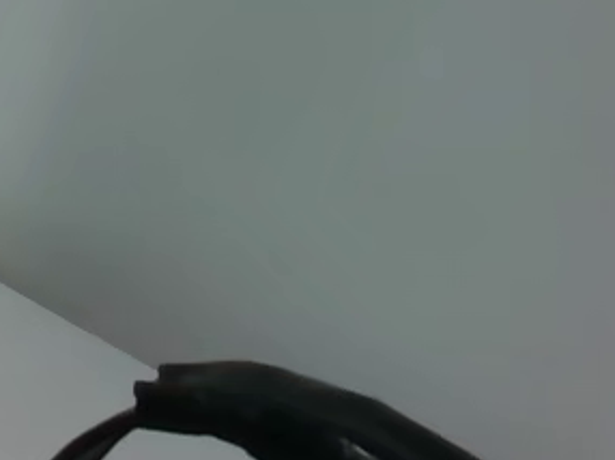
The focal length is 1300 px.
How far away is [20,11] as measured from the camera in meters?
0.55

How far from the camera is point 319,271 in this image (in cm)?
48.6

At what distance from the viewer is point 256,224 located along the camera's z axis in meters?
0.50

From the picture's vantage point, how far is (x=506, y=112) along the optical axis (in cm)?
43.1

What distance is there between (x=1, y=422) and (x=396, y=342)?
0.14 meters

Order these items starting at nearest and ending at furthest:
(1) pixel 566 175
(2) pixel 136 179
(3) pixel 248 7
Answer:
(1) pixel 566 175
(3) pixel 248 7
(2) pixel 136 179

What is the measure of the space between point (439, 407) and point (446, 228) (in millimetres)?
66

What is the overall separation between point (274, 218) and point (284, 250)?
13mm

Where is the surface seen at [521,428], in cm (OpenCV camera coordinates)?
(7.3, 6.8, 45.3)

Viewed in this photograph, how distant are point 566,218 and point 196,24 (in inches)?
6.40

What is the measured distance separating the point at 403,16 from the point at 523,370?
127 millimetres

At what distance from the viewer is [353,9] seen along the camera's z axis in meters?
0.46

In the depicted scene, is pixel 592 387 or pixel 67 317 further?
pixel 67 317

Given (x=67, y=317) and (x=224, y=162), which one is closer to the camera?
(x=224, y=162)

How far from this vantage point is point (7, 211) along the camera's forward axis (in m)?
0.58

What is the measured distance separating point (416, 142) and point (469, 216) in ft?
0.10

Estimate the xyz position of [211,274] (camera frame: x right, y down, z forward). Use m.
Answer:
(-0.038, 0.018, 0.516)

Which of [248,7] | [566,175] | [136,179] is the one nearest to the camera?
[566,175]

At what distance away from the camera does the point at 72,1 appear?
0.53m

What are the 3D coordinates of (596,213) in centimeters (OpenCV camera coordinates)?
(9.2, -0.5, 42.2)

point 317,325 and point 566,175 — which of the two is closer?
point 566,175

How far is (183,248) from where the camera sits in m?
0.52

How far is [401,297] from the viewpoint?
1.537 feet
